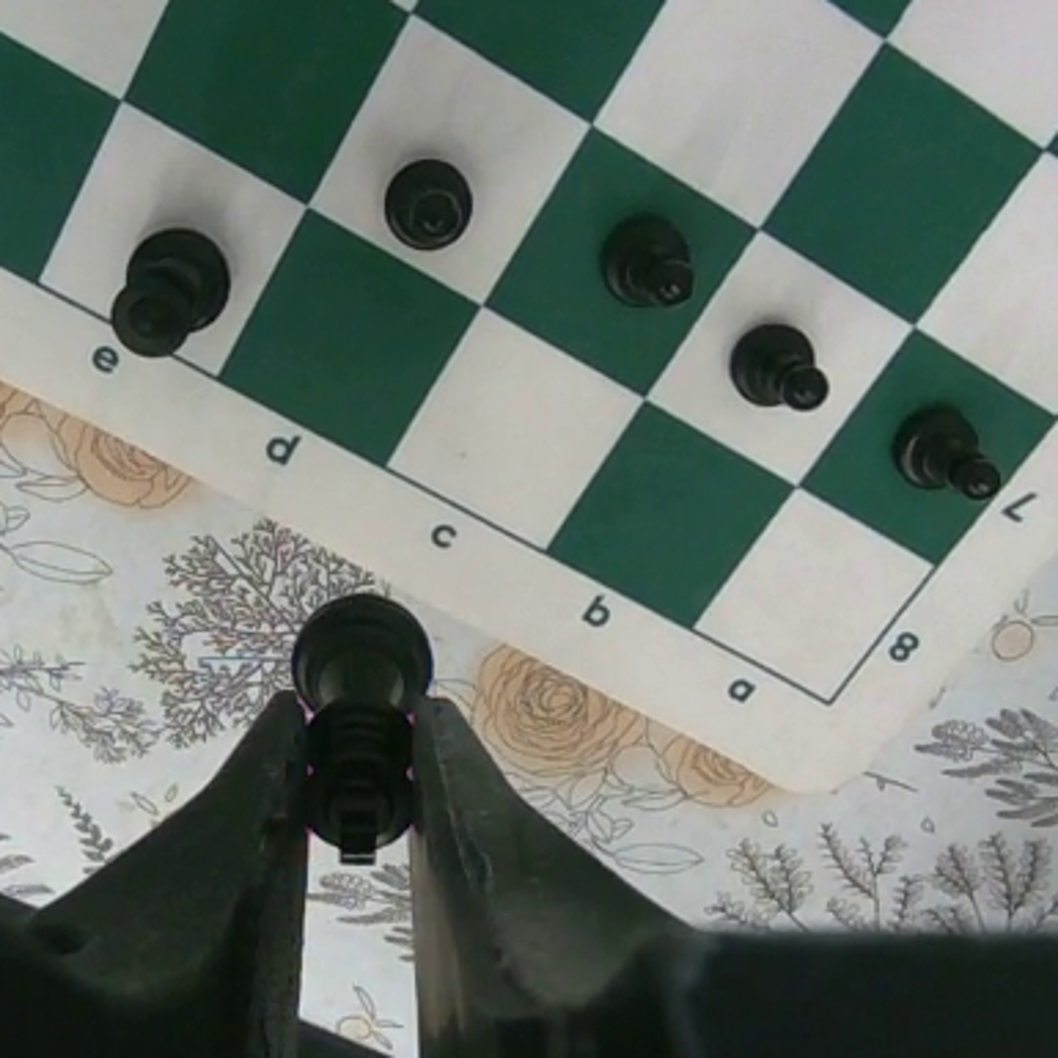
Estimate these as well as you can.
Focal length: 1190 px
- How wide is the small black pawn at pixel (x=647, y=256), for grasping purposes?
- ~1.6 centimeters
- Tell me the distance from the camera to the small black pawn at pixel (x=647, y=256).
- ~21.3 centimeters
